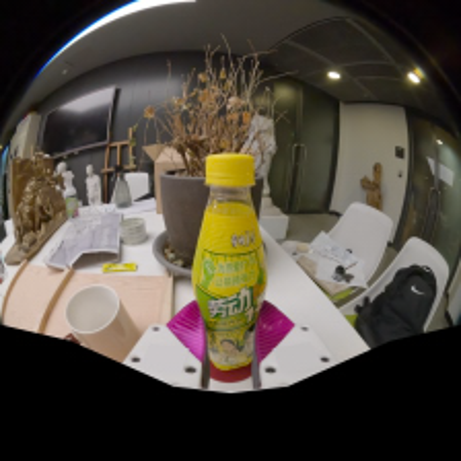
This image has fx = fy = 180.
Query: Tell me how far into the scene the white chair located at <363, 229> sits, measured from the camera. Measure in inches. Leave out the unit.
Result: 35.6
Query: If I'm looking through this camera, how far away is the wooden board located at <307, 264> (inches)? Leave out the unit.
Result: 35.7
